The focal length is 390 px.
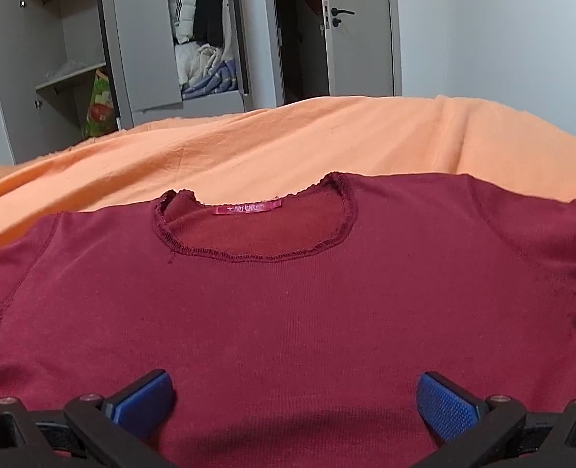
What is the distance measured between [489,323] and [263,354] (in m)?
0.106

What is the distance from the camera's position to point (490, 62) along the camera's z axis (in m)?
1.902

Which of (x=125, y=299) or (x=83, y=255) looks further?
(x=83, y=255)

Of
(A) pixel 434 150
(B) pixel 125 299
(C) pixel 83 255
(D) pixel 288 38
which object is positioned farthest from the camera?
(D) pixel 288 38

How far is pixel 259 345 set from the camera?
0.523 ft

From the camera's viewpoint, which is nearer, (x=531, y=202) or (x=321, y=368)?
(x=321, y=368)

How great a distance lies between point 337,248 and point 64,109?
339.5cm

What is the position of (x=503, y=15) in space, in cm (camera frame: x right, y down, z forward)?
(115.4, -125.3, 163.2)

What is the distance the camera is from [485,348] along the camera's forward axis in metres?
0.148

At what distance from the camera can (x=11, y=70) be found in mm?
2105

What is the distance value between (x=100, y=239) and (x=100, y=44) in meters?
3.318

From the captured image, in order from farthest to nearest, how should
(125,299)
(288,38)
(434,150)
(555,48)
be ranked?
(288,38)
(555,48)
(434,150)
(125,299)

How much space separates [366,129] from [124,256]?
15.55 inches

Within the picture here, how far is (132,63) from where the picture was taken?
7.843 feet

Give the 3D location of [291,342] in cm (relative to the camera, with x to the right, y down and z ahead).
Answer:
(0.1, 4.6, 16.0)

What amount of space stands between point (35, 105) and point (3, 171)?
135.4 centimetres

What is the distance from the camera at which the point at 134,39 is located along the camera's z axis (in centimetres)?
231.8

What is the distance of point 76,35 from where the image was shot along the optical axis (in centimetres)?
270.6

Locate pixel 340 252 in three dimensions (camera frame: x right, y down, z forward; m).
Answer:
(0.032, 0.011, 0.234)

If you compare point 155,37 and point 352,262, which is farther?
point 155,37

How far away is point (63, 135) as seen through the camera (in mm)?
2787

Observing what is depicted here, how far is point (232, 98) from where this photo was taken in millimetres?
2547

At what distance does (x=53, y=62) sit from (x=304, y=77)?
2312mm
